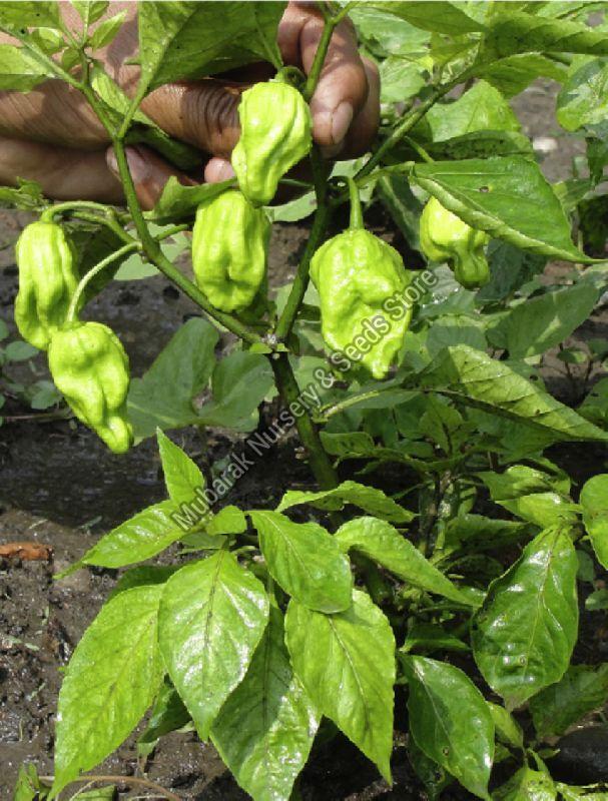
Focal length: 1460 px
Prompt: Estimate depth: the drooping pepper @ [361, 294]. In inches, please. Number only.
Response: 20.2

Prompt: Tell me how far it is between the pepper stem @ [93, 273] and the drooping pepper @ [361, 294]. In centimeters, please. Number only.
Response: 10.1

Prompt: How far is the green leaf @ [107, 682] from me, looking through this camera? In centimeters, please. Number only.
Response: 54.3

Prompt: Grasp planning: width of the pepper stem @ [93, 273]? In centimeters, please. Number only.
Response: 0.3

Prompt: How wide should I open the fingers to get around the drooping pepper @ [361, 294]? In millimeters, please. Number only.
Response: 31

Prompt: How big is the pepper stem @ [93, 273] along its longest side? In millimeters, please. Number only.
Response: 38

